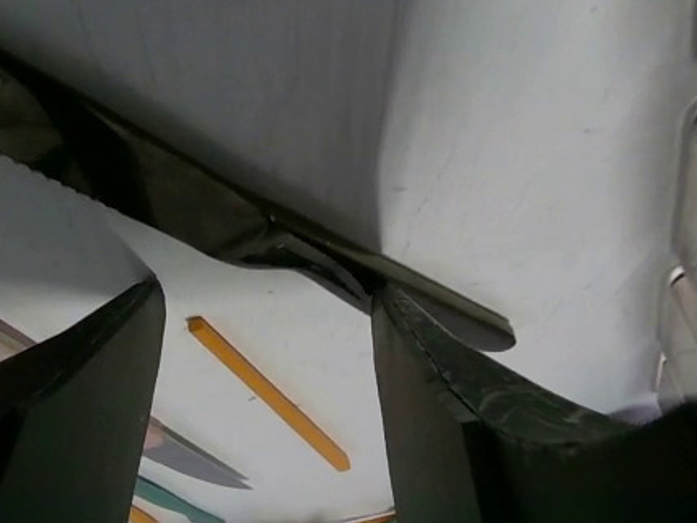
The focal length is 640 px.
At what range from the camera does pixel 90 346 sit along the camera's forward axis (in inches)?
3.97

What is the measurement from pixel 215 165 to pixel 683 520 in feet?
0.299

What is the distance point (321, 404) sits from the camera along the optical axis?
0.244 metres

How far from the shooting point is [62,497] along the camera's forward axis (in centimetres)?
8.5

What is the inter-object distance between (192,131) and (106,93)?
0.051 feet

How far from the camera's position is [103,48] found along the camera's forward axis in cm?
8.6

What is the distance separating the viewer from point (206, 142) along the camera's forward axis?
107 mm

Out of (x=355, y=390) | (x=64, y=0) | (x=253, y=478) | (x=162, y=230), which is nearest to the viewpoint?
(x=64, y=0)

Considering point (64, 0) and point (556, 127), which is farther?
point (556, 127)

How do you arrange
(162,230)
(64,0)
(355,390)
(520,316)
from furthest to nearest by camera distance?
(355,390) > (520,316) > (162,230) > (64,0)

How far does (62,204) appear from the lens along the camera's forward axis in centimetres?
11.3

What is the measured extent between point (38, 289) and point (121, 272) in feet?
0.063

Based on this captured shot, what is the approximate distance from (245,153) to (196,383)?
0.113 meters

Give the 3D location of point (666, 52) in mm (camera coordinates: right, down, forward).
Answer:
(52, -35, 109)

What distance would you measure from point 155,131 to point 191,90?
0.011m

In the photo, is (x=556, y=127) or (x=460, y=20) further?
(x=556, y=127)

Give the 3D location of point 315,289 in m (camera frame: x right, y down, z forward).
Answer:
(-0.009, 0.007, 0.161)

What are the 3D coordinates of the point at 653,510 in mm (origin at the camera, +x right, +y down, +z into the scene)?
(18, 15, 41)

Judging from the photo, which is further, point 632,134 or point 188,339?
point 188,339

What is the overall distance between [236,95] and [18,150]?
36 millimetres

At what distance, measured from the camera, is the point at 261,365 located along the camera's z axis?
0.200 metres

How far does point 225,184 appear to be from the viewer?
113 mm

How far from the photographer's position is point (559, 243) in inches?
6.41
